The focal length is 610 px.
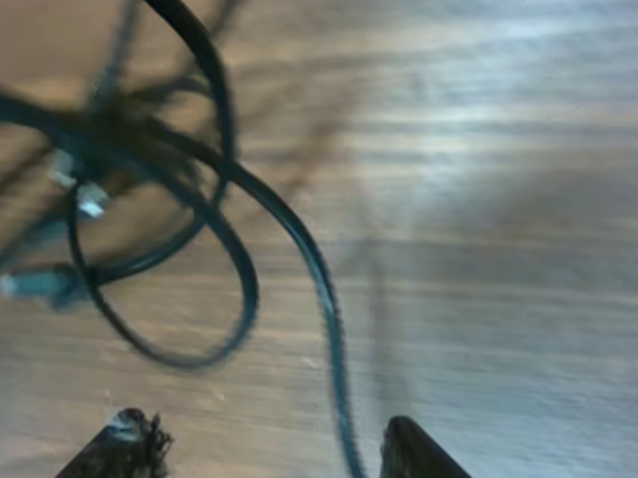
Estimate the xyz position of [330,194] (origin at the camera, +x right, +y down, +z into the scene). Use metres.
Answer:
(0.004, -0.016, 0.214)

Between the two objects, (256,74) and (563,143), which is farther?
(256,74)

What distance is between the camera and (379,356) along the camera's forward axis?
21.8 cm

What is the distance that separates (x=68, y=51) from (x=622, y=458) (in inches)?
9.74

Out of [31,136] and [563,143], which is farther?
[31,136]

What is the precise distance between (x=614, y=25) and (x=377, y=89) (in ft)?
0.232

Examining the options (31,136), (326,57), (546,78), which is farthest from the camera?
(31,136)

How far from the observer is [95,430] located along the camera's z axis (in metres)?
0.269

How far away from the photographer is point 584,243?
0.191 metres

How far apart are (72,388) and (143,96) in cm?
13.5

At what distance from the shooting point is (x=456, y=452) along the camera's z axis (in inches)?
8.48

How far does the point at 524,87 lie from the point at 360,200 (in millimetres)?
62

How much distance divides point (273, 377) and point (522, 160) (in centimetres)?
11.9

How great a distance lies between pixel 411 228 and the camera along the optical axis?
207 mm

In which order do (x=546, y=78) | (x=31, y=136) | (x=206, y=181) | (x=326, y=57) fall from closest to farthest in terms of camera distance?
(x=546, y=78), (x=326, y=57), (x=206, y=181), (x=31, y=136)

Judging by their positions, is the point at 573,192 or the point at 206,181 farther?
the point at 206,181

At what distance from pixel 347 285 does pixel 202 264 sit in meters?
0.058

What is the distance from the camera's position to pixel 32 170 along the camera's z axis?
255 mm

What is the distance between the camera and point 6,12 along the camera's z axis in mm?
247

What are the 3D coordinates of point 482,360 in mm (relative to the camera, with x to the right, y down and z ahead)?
(54, 40, 207)

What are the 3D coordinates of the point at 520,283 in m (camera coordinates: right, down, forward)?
(0.064, 0.014, 0.199)

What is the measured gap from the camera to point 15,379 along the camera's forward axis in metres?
0.279

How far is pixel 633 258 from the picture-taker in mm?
187
